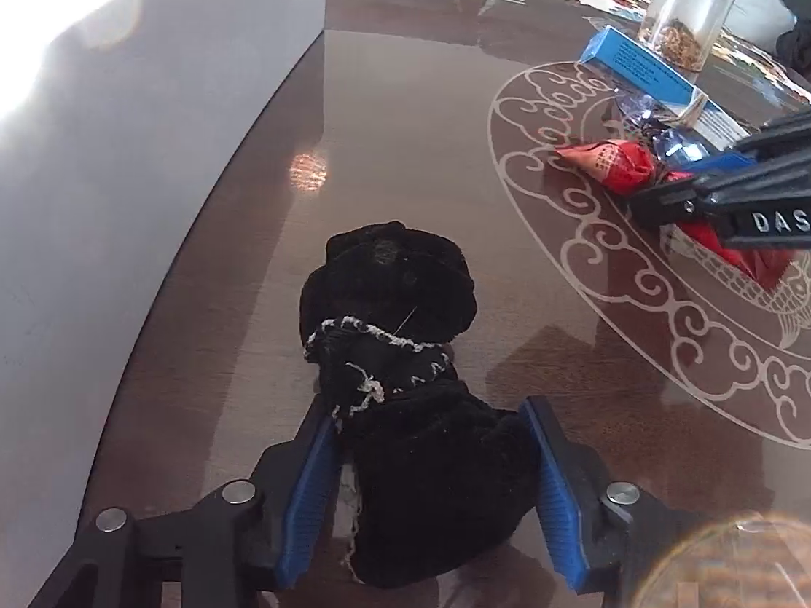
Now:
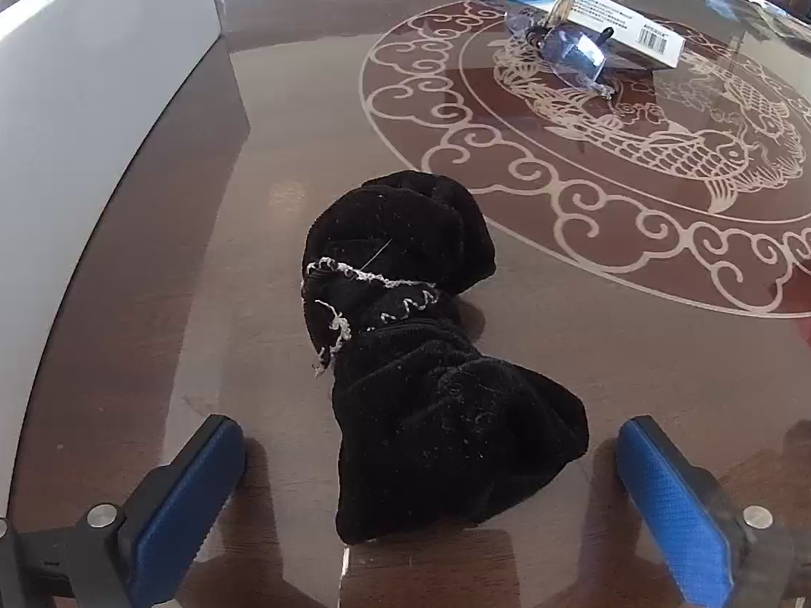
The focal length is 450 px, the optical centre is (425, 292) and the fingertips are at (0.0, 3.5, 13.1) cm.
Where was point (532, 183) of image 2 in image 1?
[653, 298]
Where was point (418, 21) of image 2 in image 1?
[535, 76]
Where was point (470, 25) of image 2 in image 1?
[584, 94]
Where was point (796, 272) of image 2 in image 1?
out of view
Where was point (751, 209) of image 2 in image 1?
[808, 346]
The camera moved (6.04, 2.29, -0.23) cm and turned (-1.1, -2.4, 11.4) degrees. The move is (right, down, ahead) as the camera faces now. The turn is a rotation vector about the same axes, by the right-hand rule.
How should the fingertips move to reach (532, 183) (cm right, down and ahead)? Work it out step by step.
Same point in image 1: (653, 298)
Lens distortion: too large to triangulate
Depth by eye ≈ 17.2 cm
Right of the camera ≈ 4.3 cm
Down from the camera ≈ -4.3 cm
Offset = (right, down, depth) − fingertips = (4.3, -4.3, 17.2) − (0.0, 3.5, 13.1) = (4.3, -7.8, 4.1) cm
Is that point where the fingertips would close? no
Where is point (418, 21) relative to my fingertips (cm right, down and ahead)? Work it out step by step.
Same point in image 1: (535, 76)
Lens distortion: too large to triangulate
Depth by eye ≈ 27.5 cm
Right of the camera ≈ -0.5 cm
Down from the camera ≈ -19.0 cm
Offset = (right, down, depth) − fingertips = (-0.5, -19.0, 27.5) − (0.0, 3.5, 13.1) = (-0.5, -22.5, 14.4) cm
Is that point where the fingertips would close? no
